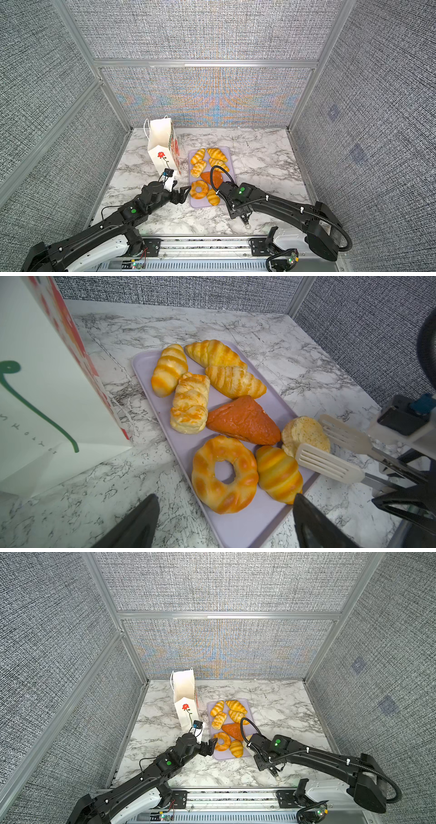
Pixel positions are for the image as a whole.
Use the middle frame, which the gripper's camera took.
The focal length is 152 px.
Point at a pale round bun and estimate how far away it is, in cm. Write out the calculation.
Pixel: (304, 431)
Edges: (281, 438), (324, 433)
Size in pixels = sqrt((324 - 281)^2 + (438 - 433)^2) = 43 px
Actual size ≈ 8.1 cm
Distance from the camera = focal length * actual size / size in pixels = 152 * 8.1 / 43 = 28.6 cm
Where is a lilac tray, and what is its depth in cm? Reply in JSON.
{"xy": [146, 370], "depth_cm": 30.9}
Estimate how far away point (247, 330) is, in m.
0.521
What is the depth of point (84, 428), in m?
0.160
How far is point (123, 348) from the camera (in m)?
0.327
